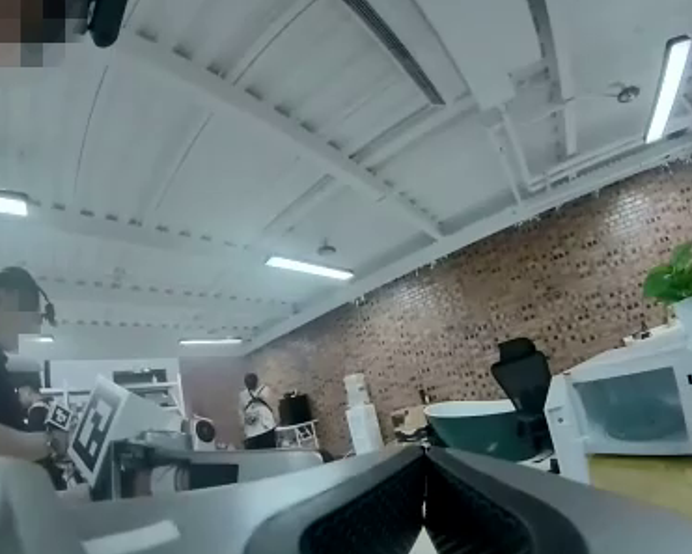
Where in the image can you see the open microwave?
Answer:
no open microwave visible
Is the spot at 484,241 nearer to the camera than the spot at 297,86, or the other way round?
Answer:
spot at 297,86
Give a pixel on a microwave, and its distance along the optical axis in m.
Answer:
666,396, 0.32 meters
